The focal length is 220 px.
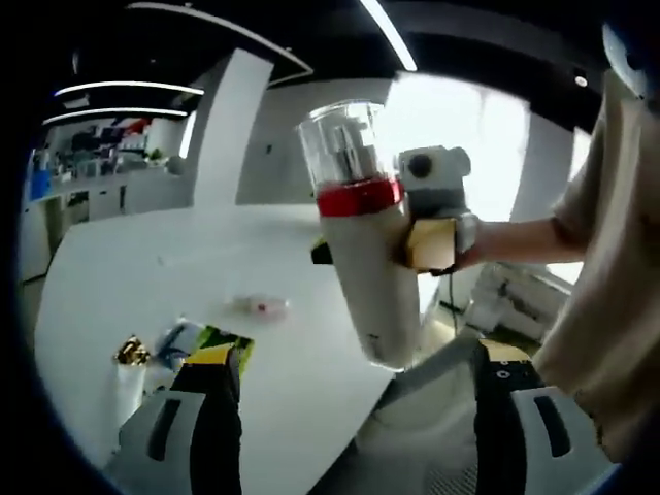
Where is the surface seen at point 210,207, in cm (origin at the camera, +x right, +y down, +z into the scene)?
(-75.5, -24.9, 98.6)

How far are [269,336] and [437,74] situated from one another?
2894 mm

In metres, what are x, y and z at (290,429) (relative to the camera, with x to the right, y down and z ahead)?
(-0.075, 0.216, 0.198)

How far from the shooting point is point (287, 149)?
110.08 inches

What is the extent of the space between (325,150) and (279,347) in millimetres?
335

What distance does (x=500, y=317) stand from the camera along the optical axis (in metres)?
1.693

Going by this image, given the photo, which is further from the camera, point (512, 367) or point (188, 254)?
point (188, 254)

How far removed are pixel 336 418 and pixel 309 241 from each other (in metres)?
0.715

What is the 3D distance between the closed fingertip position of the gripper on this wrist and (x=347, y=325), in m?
0.330

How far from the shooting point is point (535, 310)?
153.6 centimetres

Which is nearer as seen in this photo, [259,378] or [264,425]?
[264,425]

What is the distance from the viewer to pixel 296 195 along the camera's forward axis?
2866 millimetres

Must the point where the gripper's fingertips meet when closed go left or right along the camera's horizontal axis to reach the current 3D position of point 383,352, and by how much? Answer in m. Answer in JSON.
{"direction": "right", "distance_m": 0.023}

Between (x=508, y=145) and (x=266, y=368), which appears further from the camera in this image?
(x=508, y=145)

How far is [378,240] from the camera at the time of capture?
0.094 m

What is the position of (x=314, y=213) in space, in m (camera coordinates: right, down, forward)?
(-0.243, -0.262, 1.408)

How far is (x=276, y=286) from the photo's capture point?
0.505m

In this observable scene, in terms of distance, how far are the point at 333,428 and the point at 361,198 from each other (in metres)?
0.280

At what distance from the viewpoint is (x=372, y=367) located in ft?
1.121

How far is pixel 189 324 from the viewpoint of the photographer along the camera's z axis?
0.956 ft

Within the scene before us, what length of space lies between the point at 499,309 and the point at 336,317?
1940 millimetres

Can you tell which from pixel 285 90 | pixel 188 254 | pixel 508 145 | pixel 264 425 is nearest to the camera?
pixel 264 425

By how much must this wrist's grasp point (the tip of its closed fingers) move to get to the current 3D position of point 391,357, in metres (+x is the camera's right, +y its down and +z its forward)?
(0.029, 0.016, 0.005)

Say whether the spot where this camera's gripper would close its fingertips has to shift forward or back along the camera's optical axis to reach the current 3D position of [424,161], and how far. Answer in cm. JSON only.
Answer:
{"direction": "forward", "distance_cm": 6.1}

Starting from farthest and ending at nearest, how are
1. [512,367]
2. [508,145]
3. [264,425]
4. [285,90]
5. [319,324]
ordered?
[285,90], [508,145], [319,324], [264,425], [512,367]

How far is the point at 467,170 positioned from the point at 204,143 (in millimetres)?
2818

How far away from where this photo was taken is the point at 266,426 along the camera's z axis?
0.191 metres
